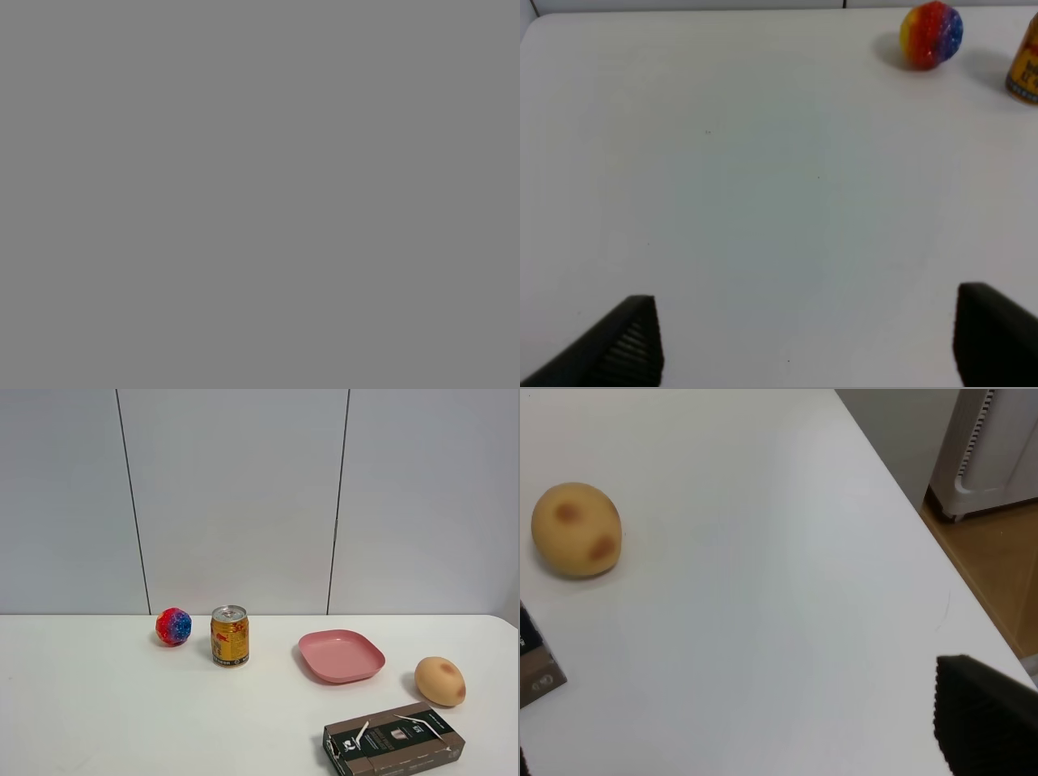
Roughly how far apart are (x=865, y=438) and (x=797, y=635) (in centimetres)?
21.5

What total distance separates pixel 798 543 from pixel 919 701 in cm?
14.6

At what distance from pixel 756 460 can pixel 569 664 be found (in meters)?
0.231

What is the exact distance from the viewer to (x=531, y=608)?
369 mm

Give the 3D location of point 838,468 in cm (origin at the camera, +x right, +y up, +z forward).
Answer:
(5.1, 9.8, 46.8)

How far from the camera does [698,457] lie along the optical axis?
1.539 ft

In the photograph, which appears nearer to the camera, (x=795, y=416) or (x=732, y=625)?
(x=732, y=625)

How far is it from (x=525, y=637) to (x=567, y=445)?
8.56 inches

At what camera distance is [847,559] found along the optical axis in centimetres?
40.7

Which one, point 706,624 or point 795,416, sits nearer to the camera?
point 706,624

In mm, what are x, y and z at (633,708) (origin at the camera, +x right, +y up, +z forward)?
(-88, -77, 328)

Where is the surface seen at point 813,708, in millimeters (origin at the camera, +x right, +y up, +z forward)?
(21, -78, 334)

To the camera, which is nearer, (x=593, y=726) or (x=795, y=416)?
(x=593, y=726)

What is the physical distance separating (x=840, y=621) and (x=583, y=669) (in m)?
0.171

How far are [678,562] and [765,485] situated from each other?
104 mm

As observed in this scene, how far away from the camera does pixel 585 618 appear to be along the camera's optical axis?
0.365m

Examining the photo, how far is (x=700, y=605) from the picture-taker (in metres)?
0.376

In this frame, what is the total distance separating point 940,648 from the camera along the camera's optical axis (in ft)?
1.194

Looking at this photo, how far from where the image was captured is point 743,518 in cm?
42.8

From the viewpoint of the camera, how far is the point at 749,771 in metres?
0.309

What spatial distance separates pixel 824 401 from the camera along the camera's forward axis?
0.525 metres
